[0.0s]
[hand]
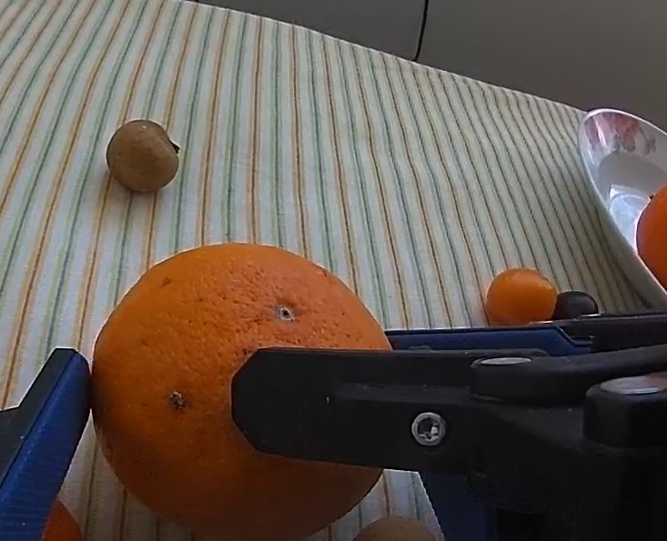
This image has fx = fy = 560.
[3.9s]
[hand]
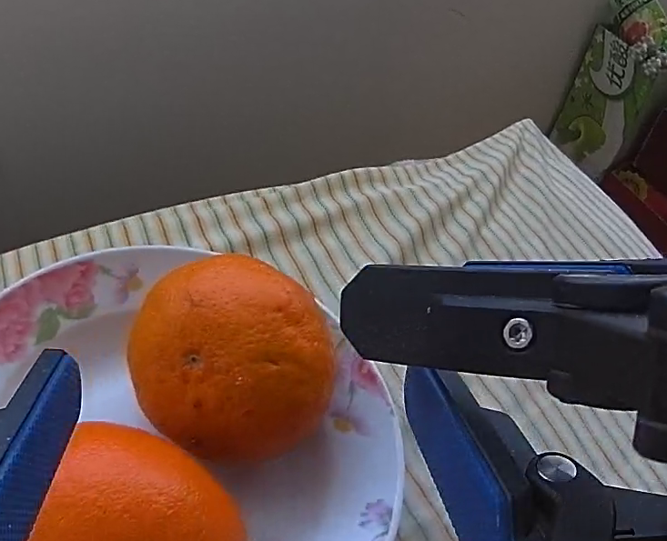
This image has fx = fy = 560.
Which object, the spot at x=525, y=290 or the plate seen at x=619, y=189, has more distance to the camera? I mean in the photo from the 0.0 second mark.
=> plate seen at x=619, y=189
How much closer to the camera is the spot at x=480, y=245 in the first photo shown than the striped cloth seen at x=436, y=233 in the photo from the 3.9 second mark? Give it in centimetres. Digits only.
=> 6.9
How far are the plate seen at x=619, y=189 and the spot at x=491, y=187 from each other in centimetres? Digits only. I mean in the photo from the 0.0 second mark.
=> 9.5
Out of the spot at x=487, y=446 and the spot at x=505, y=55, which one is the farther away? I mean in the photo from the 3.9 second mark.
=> spot at x=505, y=55
